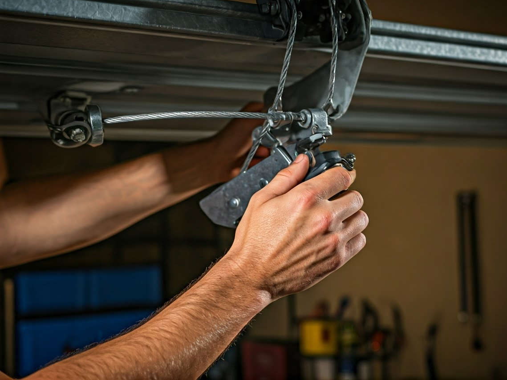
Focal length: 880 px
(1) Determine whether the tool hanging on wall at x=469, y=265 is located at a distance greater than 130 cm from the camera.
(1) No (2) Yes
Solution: 2
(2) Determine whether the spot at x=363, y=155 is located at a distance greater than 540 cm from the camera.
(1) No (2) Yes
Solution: 1
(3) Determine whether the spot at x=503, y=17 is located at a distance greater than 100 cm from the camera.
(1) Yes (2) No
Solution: 1
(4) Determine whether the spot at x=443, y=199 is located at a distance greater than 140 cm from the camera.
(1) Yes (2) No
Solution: 1
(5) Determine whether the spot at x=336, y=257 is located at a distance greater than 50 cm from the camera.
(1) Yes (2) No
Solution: 1
